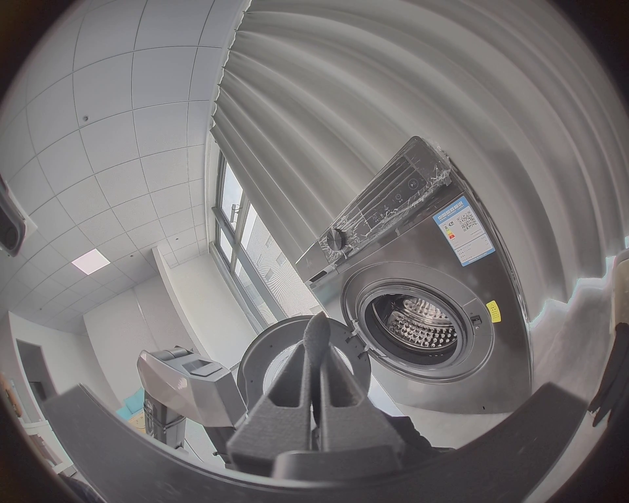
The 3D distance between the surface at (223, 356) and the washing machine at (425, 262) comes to 3.99 metres.
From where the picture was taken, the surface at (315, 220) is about 1.06 metres away.
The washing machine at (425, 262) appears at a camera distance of 0.31 metres.
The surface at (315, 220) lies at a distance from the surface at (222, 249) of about 3.35 metres.
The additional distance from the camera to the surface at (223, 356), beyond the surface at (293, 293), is 0.63 metres.
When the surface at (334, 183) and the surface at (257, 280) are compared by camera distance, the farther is the surface at (257, 280).
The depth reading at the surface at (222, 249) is 3.64 metres.
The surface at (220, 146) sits 1.52 metres from the camera.
